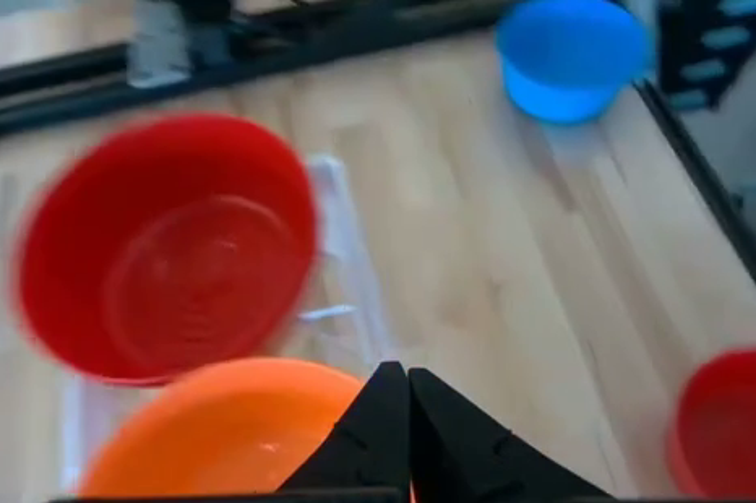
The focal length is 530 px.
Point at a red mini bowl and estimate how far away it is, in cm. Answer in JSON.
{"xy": [167, 253], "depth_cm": 24.6}
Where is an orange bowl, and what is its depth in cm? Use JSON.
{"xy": [236, 424], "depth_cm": 18.1}
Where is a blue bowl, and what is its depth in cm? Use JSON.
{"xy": [575, 47], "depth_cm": 46.1}
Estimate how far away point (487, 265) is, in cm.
40.0
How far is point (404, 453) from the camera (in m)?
0.069
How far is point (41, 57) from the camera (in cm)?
54.1
